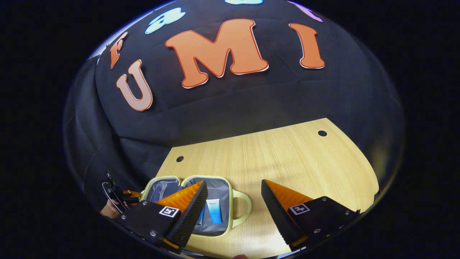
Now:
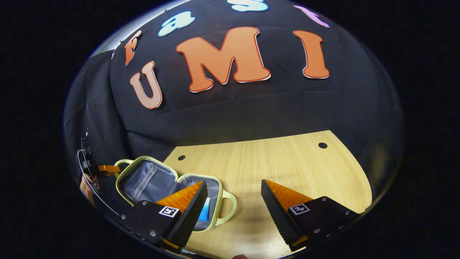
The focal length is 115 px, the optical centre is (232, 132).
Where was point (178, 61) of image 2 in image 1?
[168, 57]
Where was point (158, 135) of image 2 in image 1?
[152, 137]
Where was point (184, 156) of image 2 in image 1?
[182, 157]
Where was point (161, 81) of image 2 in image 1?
[150, 79]
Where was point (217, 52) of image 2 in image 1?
[211, 44]
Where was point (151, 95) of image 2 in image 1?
[140, 96]
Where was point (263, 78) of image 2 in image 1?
[261, 69]
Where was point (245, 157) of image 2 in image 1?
[248, 152]
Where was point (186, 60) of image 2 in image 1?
[177, 54]
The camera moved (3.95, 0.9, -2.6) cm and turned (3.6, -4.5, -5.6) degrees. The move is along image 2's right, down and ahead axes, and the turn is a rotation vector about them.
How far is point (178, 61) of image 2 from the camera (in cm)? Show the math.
Same point in image 1: (168, 57)
Lens distortion: too large to triangulate
Estimated depth ≈ 37.2 cm
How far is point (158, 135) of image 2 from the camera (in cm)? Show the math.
Same point in image 1: (152, 137)
Lens distortion: too large to triangulate
Estimated depth ≈ 66.6 cm
